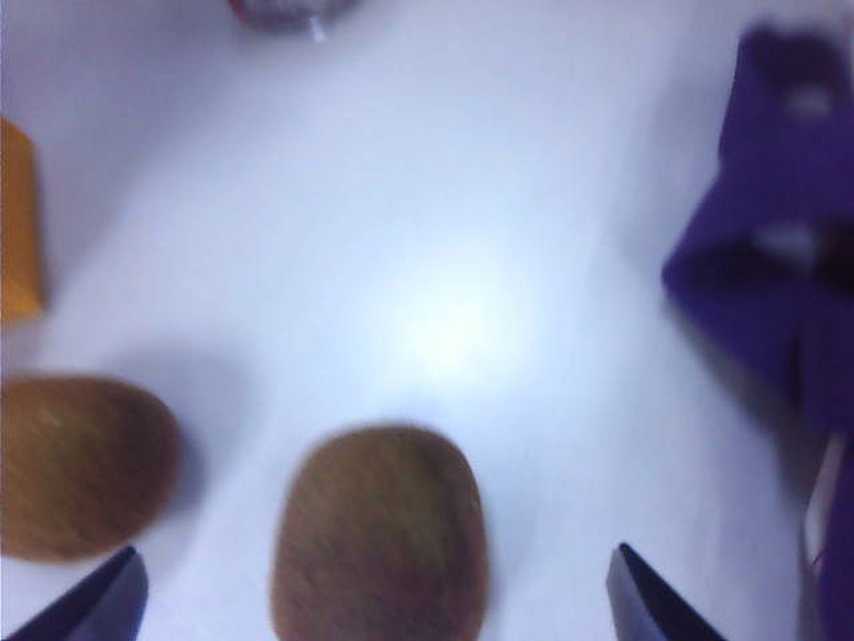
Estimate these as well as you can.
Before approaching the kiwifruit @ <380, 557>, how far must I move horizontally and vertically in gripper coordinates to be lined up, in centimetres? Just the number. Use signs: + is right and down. -0.5, 4.7
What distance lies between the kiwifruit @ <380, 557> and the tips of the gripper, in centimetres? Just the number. 5.9
